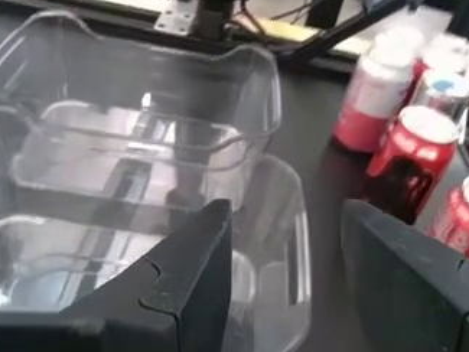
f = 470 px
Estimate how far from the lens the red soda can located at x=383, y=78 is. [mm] 515 millimeters
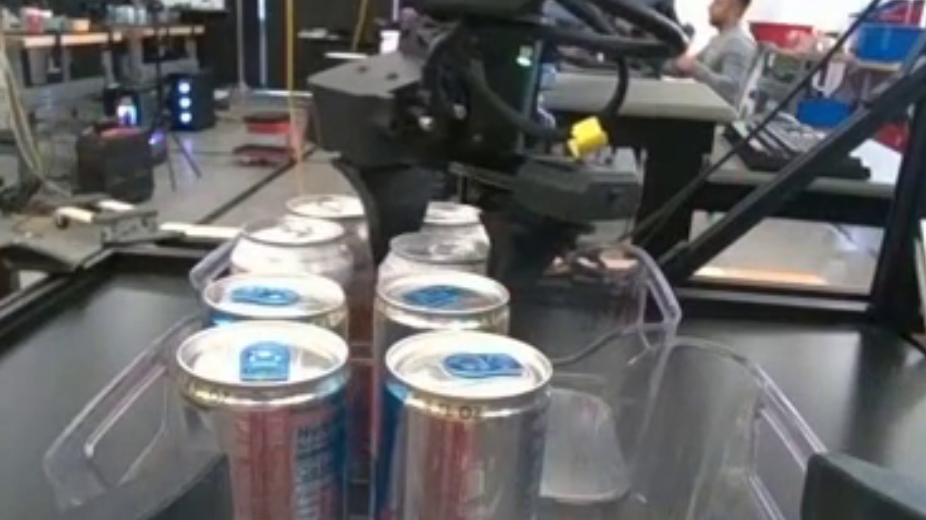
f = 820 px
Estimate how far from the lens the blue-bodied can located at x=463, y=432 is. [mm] 232 millimeters
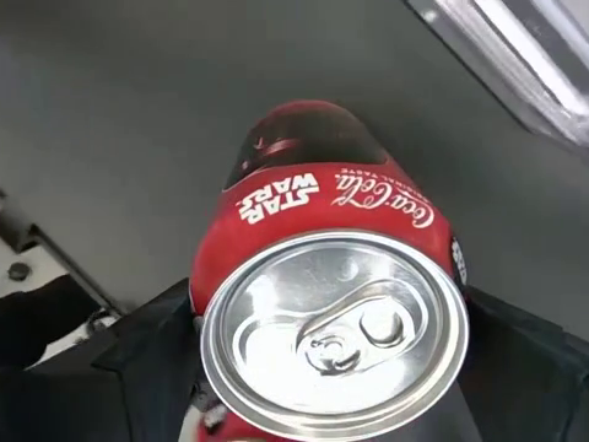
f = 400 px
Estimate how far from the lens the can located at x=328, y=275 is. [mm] 86 millimeters
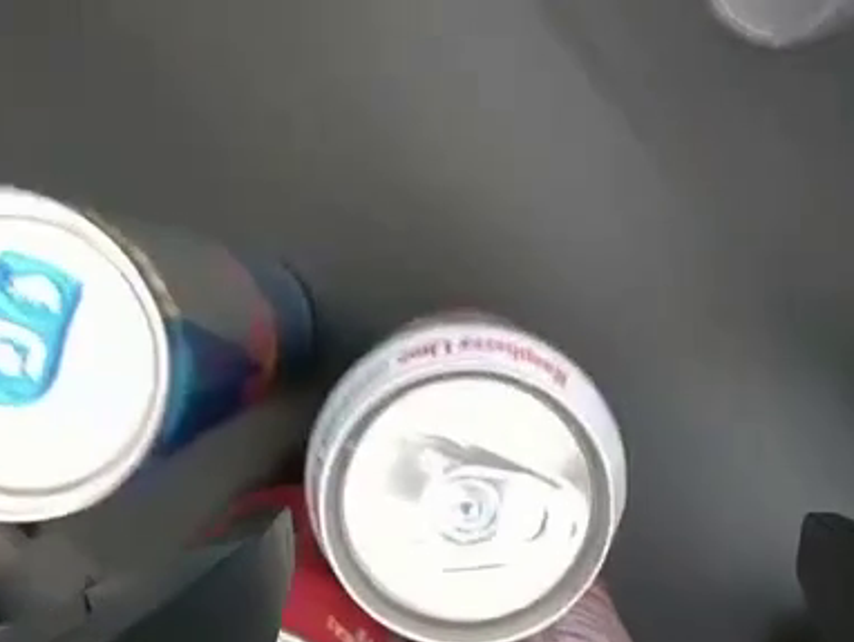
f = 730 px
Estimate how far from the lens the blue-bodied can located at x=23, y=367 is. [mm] 120 millimeters
